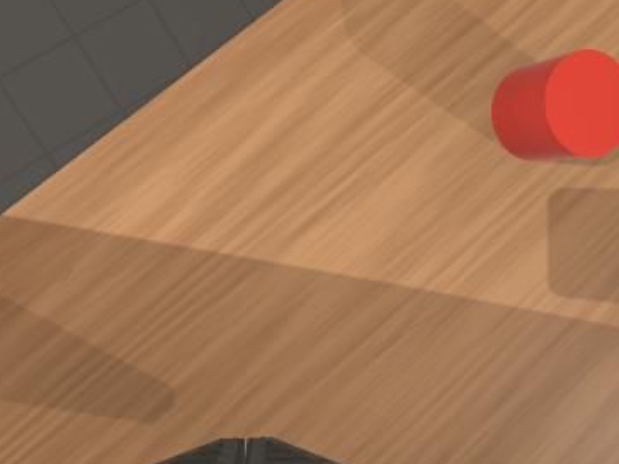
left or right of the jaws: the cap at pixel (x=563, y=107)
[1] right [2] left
[1] right
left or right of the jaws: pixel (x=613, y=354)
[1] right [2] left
[1] right
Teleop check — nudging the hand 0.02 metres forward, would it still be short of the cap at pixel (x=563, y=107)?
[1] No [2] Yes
[1] No
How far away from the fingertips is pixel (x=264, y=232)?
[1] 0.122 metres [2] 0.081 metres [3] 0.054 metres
[3] 0.054 metres
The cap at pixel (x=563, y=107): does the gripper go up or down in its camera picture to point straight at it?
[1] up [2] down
[1] up
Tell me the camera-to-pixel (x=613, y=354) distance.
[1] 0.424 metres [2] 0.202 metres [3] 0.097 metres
[2] 0.202 metres
